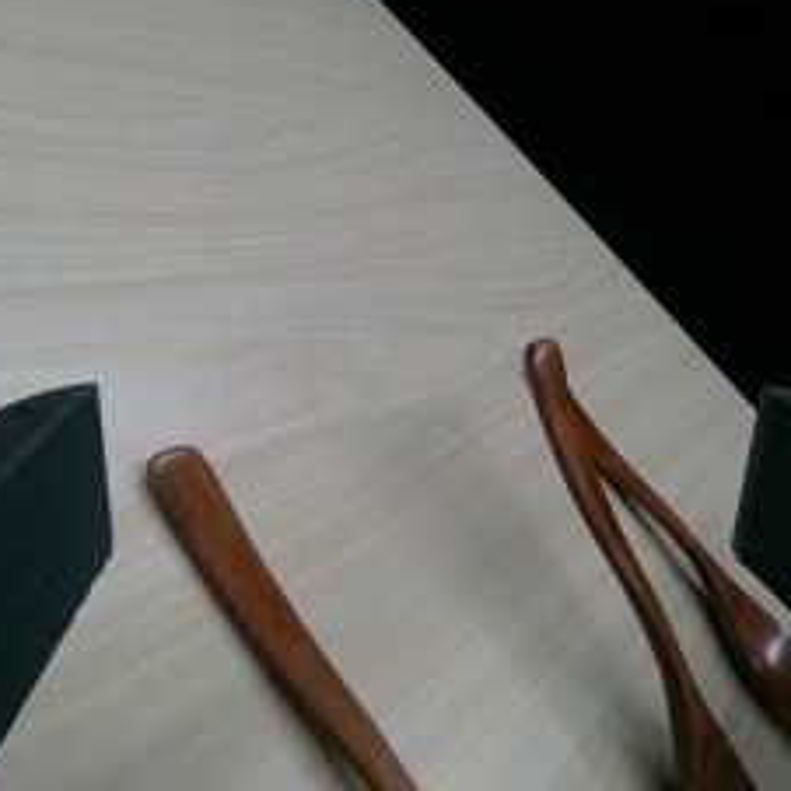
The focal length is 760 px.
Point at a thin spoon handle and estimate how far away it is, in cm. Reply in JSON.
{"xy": [194, 502], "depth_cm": 18.4}
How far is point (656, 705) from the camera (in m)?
0.243
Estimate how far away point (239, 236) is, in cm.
27.8
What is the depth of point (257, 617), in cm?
17.5
